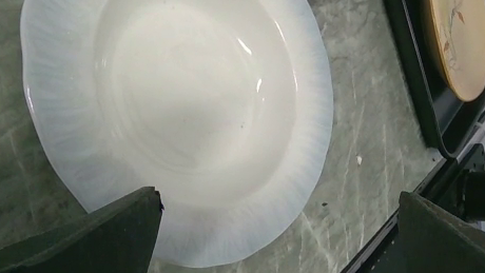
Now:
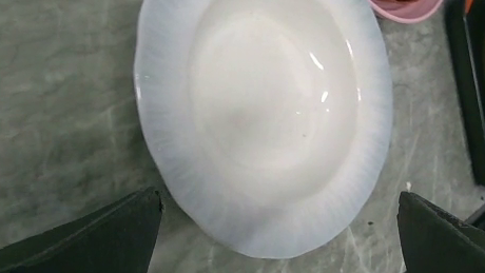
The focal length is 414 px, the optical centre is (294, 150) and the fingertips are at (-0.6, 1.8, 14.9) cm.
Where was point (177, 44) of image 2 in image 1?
[75, 50]
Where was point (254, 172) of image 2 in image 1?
[193, 174]
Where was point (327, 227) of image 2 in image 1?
[279, 218]
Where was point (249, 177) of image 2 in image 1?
[186, 182]
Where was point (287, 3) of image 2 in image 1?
out of view
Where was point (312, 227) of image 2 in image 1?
[264, 221]
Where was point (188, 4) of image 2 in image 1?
[82, 0]
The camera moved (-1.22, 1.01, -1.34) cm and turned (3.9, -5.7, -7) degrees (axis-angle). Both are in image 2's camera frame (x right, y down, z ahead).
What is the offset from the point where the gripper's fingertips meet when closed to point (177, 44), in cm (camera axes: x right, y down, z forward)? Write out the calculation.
Same point in image 1: (75, 50)
Lens distortion: small
Without the rotation = (75, 50) rotated by (-3.9, 5.7, 7) degrees = (139, 61)
Shift in x = 139 − 177 = -38 px
Pixels from centre = 139 − 294 = -155 px
Depth = (focal length × move right − pixels from centre × move ahead) / shift = (414 × (-1.22) − (-155) × (-1.34)) / (-38) = (-505.08 − 207.7) / (-38) = -712.78 / (-38) = 18.8 cm
Right of the camera = (x − centre x) × depth / focal length = (177 − 294) × 18.8 / 414 = -5.3 cm
Down from the camera = (y − centre y) × depth / focal length = (44 − 150) × 18.8 / 414 = -4.8 cm
Offset = (right, down, depth) − fingertips = (-5.3, -4.8, 18.8) − (-0.6, 1.8, 14.9) = (-4.7, -6.6, 3.9) cm
Between the fingers? no
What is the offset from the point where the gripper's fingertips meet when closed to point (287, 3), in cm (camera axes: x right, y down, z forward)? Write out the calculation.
Same point in image 1: out of view, so can't triangulate
Depth by eye ≈ 24.5 cm
Right of the camera = (x − centre x) × depth / focal length = (287 − 294) × 24.5 / 414 = -0.4 cm
Down from the camera = (y − centre y) × depth / focal length = (3 − 150) × 24.5 / 414 = -8.7 cm
Offset = (right, down, depth) − fingertips = (-0.4, -8.7, 24.5) − (-0.6, 1.8, 14.9) = (0.2, -10.5, 9.6) cm
Between the fingers? no
